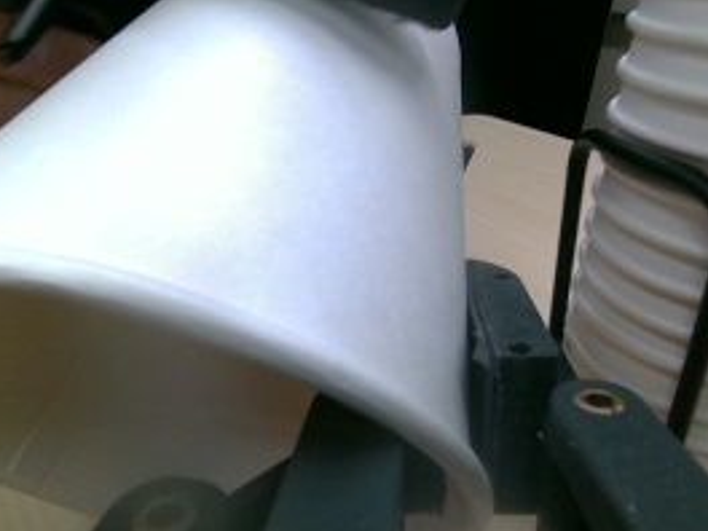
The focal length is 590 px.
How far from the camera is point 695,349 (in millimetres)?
156

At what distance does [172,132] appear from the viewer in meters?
0.07

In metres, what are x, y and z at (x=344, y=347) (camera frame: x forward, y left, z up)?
(0.061, 0.001, -0.009)

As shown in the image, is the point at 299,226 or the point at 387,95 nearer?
the point at 299,226

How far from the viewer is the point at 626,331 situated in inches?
7.02

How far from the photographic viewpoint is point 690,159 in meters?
0.15

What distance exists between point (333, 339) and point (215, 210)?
1.9 cm

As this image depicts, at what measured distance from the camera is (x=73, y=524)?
206 mm

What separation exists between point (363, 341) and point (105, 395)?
3.62 inches

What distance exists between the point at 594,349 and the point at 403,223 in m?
0.14

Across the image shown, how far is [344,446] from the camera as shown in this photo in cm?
6.3

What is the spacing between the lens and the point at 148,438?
13.4 centimetres

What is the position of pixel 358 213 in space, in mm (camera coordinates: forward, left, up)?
(74, -1, 7)

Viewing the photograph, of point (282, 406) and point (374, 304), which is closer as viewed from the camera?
point (374, 304)

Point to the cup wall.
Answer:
(191, 194)

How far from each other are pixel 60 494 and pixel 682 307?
0.534 ft

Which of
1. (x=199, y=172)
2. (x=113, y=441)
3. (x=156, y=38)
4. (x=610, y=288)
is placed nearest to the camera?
(x=199, y=172)

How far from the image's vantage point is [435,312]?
0.08 metres
